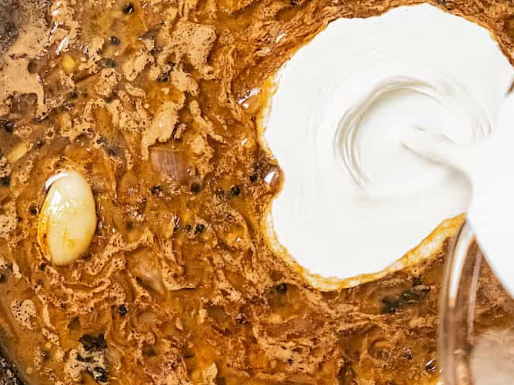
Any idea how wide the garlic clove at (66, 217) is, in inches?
approx. 0.7 inches

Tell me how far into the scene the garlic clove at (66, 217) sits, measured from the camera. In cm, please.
approx. 46.4 centimetres

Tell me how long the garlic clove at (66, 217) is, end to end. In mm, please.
approx. 29 millimetres

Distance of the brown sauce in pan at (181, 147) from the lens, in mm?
approx. 467 millimetres

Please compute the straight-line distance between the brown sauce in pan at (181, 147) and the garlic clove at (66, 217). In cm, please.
approx. 4.0 centimetres

